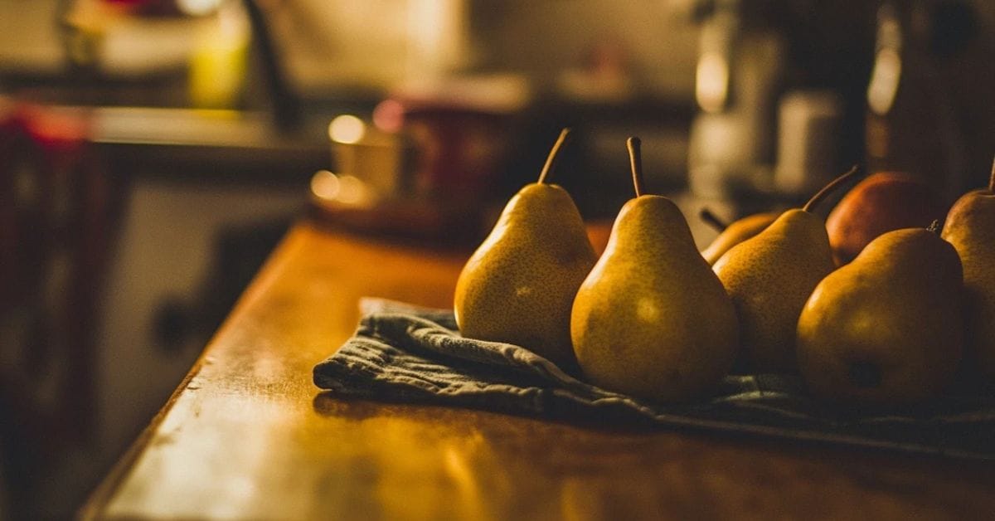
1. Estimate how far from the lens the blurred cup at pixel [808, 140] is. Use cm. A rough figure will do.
129 cm
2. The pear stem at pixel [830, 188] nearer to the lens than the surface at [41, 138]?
yes
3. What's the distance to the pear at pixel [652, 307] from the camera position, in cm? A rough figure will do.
64 cm
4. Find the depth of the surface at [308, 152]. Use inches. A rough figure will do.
69 in
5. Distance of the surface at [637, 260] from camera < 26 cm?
no
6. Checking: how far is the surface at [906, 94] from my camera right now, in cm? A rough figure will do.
115 cm
